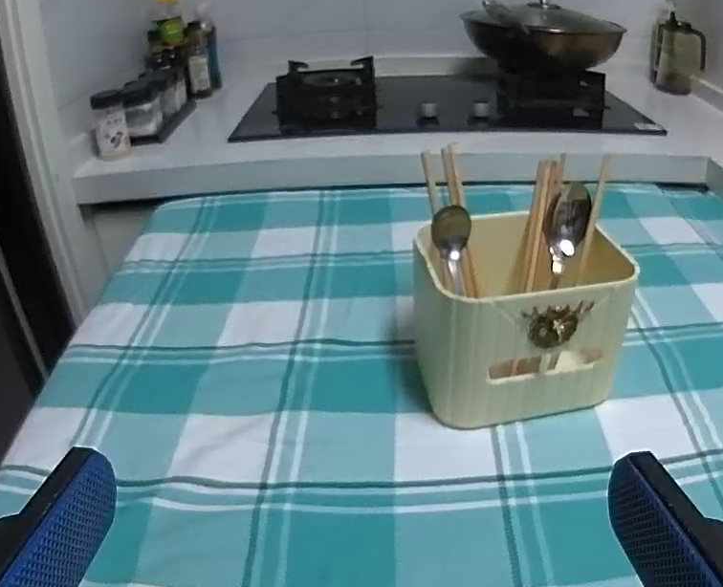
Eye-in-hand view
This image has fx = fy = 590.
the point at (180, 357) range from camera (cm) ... 56
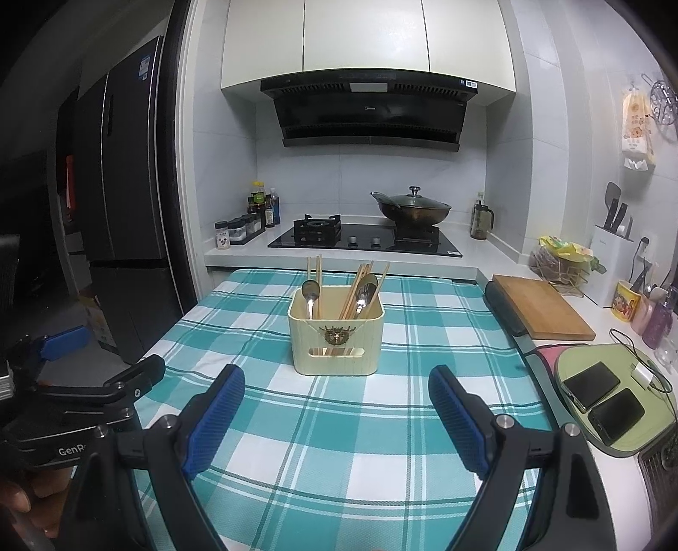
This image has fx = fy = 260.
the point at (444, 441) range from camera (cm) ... 32
